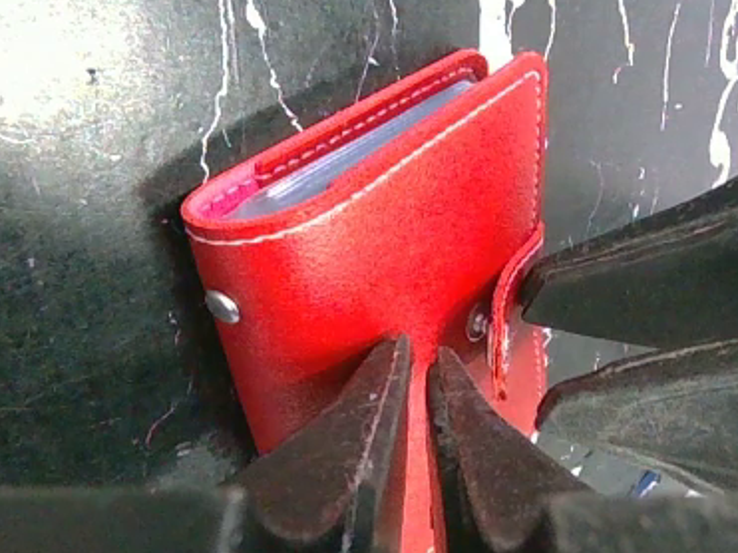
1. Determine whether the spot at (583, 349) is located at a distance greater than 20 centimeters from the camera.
Yes
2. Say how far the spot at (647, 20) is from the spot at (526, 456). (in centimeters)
Looks like 15.9 centimeters.
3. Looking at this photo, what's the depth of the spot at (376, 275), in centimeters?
Roughly 13.1 centimeters from the viewpoint.
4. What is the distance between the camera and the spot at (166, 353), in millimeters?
Looks like 130 millimeters.
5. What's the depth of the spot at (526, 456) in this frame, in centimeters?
Estimated at 9.1 centimeters.
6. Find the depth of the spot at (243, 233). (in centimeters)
I'd estimate 11.2 centimeters.
